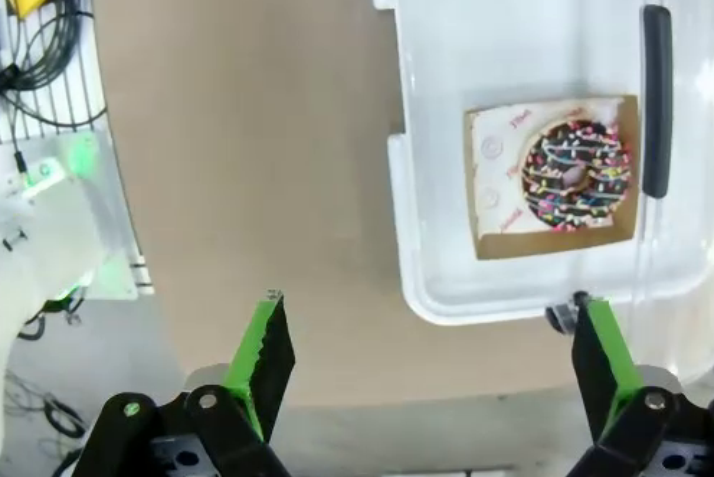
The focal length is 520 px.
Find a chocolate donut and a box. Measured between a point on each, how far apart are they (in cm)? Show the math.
Chocolate donut: at (576, 172), depth ≈ 40.9 cm
Box: at (503, 133), depth ≈ 41.7 cm
Difference across the image ≈ 6.7 cm
Depth difference = 41.7 - 40.9 = 0.8 cm
Total distance = √(difference across the image² + depth difference²) = √(6.7² + 0.8²) = 6.7 cm
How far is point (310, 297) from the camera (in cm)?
48.8
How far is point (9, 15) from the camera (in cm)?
52.4
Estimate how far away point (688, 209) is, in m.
0.447
